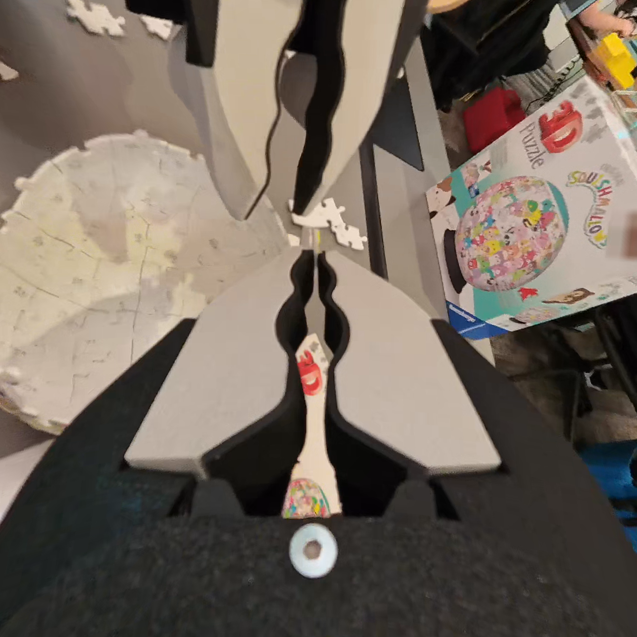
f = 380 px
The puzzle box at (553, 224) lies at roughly 33.6 cm from the camera.
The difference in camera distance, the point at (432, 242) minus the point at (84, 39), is 18.5 cm.
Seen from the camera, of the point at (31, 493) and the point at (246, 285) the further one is the point at (246, 285).
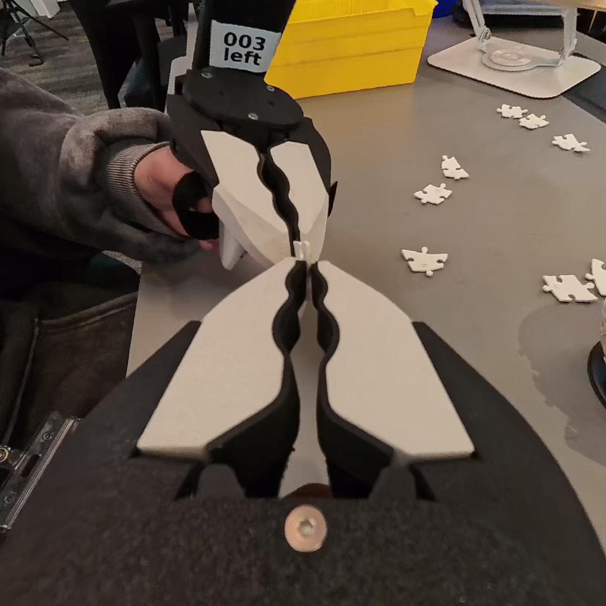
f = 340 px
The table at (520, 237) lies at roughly 32.0 cm from the camera.
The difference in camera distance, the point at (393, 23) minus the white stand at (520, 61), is -7.0 cm.
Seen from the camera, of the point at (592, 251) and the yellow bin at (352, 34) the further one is the yellow bin at (352, 34).
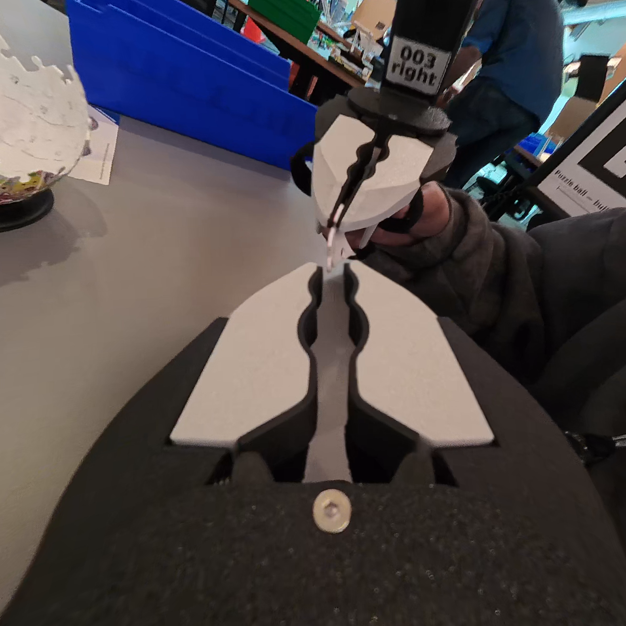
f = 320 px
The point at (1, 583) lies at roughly 13.5 cm from the camera.
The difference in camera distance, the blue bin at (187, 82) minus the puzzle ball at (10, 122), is 11.3 cm.
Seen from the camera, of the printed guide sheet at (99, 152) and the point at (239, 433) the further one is the printed guide sheet at (99, 152).
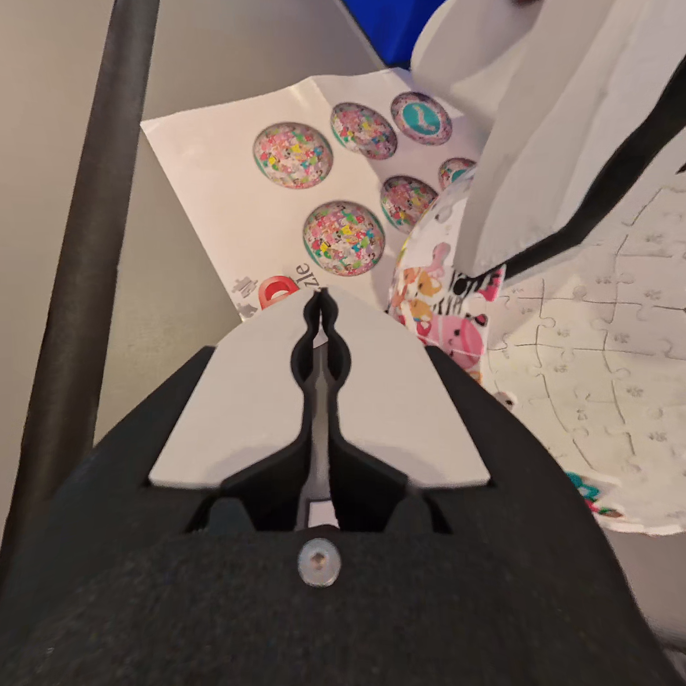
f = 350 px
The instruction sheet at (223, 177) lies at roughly 17.8 cm from the camera.
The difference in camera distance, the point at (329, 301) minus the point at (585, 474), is 2.6 cm.
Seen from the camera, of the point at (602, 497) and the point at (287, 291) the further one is the point at (287, 291).
